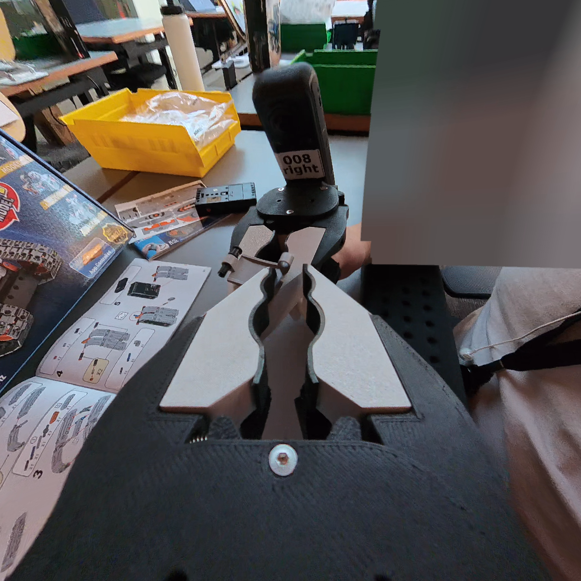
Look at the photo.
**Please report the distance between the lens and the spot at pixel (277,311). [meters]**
approximately 0.149 m

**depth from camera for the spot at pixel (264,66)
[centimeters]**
approximately 101.4 cm

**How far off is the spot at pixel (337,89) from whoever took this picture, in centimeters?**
approximately 63.9 cm

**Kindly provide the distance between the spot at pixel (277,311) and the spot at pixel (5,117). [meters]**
approximately 0.513 m

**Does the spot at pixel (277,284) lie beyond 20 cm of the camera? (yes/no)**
no

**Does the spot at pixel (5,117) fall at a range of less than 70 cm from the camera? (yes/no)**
yes

